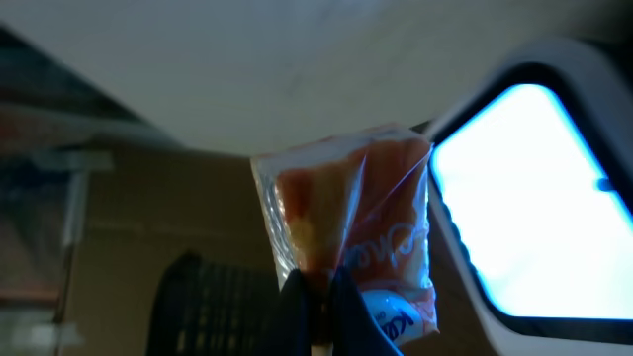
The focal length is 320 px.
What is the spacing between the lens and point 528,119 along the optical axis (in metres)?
0.10

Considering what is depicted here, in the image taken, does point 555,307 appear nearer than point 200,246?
Yes

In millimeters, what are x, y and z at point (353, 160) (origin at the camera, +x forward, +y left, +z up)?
(90, -11, 4)

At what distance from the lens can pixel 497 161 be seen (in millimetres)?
108

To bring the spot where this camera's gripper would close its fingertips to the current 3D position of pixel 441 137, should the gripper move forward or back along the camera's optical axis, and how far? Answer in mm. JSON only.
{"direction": "forward", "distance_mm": 41}

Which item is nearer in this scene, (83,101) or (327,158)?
(327,158)

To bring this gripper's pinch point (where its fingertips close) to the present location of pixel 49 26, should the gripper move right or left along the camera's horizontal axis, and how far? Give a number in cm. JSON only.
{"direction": "left", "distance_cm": 19.4}

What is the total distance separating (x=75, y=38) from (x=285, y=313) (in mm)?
291

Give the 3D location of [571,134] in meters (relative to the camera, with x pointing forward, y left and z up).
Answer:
(0.088, -0.071, 0.011)

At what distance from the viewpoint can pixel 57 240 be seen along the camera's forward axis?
0.84 metres

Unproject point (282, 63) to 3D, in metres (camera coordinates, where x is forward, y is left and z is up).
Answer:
(0.250, 0.024, 0.088)

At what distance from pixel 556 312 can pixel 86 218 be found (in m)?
1.03

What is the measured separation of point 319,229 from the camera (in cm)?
8.6

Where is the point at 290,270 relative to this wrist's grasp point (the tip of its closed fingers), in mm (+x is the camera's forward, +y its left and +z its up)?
(3, 7, 6)

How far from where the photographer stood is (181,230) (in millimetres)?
895

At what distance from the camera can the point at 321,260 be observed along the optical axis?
0.08m

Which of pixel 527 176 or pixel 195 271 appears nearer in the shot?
pixel 527 176

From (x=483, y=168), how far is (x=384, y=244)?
0.160 ft

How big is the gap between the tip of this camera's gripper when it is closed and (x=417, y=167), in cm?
4.9

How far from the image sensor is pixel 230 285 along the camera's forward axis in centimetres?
58.7

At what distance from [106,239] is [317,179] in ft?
3.19

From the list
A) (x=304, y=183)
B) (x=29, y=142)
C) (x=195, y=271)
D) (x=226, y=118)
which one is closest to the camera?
(x=304, y=183)

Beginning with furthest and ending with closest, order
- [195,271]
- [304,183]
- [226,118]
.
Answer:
[195,271] → [226,118] → [304,183]

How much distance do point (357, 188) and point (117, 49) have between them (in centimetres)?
26.6

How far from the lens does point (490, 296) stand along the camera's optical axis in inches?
4.78

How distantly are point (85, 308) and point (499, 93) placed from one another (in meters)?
1.06

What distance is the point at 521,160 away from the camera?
3.93 inches
